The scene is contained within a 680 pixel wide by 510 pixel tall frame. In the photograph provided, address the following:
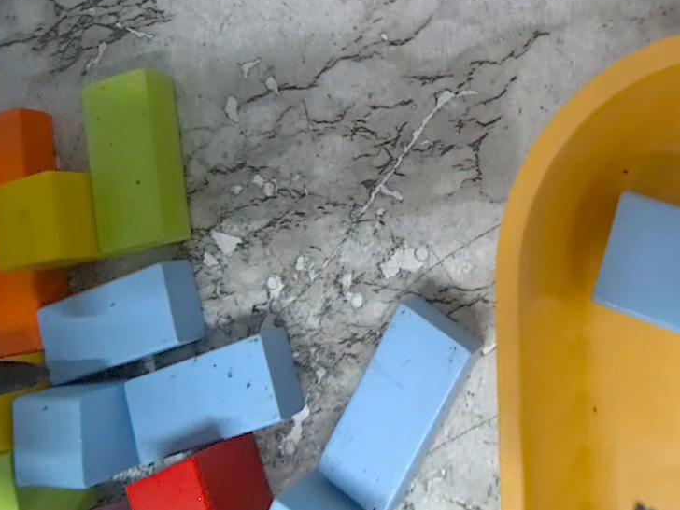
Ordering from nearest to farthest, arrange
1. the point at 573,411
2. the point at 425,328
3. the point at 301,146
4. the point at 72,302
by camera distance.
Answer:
the point at 573,411
the point at 425,328
the point at 301,146
the point at 72,302

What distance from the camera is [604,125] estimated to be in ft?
0.44

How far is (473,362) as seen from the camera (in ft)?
0.66

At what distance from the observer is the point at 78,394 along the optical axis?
0.838 feet

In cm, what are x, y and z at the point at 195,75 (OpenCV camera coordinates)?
(-5.2, -6.6, 26.4)

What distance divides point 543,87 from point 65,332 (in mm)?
198

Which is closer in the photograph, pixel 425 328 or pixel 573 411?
pixel 573 411

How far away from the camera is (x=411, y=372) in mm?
205

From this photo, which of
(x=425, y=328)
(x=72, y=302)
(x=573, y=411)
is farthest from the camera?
(x=72, y=302)

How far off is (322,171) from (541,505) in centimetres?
13.5

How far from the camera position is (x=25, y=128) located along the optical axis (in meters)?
0.29

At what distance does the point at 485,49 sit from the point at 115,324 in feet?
0.54

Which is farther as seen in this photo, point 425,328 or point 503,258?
point 425,328

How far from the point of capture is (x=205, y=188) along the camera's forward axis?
26.2 centimetres

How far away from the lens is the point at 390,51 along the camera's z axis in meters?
0.22

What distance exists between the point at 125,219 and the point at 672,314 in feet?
0.65

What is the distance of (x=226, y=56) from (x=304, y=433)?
136 mm

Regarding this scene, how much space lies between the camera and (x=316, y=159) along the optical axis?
0.780 feet

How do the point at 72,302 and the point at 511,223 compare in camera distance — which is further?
the point at 72,302

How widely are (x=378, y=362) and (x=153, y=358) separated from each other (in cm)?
10.4

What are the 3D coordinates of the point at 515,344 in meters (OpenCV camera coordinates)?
(0.039, 0.018, 0.135)

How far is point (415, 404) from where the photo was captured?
0.20 metres

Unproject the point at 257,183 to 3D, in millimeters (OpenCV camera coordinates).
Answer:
(-28, -26, 251)
